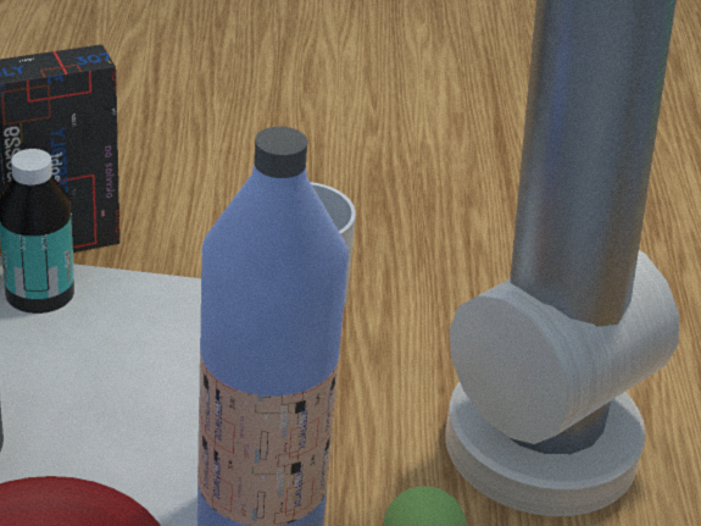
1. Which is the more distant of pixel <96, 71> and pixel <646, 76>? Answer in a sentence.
It's pixel <96, 71>.
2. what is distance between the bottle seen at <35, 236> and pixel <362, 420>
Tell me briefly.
Estimated: 28.9 cm.
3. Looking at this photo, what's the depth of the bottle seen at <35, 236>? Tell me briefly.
Approximately 114.4 cm.
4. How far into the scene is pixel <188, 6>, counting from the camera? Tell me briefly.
Around 162.1 cm.
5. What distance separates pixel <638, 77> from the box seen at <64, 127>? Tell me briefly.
Estimated: 49.2 cm.
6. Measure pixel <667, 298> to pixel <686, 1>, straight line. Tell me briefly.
Around 77.9 cm, point to point.
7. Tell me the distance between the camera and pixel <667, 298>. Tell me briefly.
103.1 cm from the camera.
